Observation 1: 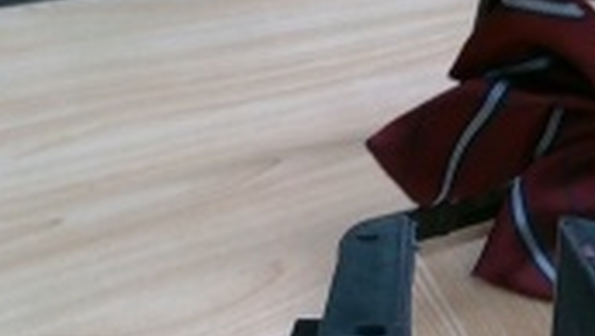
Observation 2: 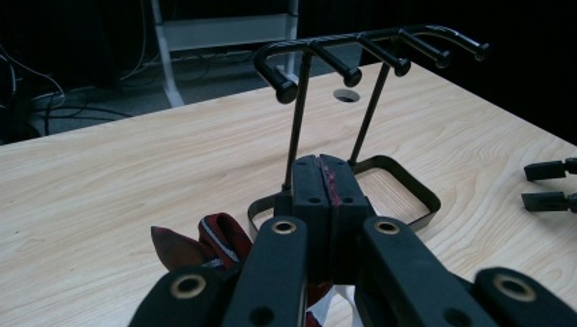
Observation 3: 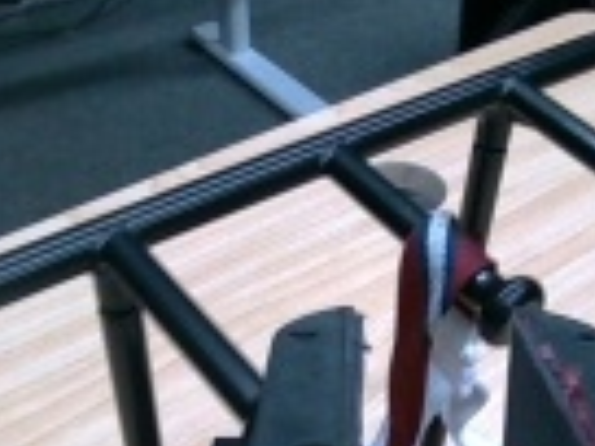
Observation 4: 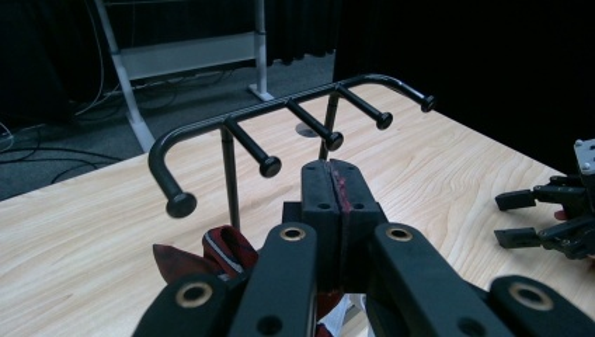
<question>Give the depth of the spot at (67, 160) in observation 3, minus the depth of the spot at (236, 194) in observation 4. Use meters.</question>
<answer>1.418</answer>
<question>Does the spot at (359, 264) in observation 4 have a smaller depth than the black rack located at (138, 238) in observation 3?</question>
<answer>yes</answer>
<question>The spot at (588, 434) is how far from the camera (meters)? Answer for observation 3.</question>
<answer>0.079</answer>
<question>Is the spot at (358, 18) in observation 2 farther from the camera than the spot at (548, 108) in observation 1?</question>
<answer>yes</answer>
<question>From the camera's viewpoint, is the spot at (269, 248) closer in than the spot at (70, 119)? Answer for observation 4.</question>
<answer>yes</answer>
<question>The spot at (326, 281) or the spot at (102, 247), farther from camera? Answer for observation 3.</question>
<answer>spot at (326, 281)</answer>
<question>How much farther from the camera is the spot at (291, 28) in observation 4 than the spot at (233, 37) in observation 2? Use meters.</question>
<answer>0.591</answer>
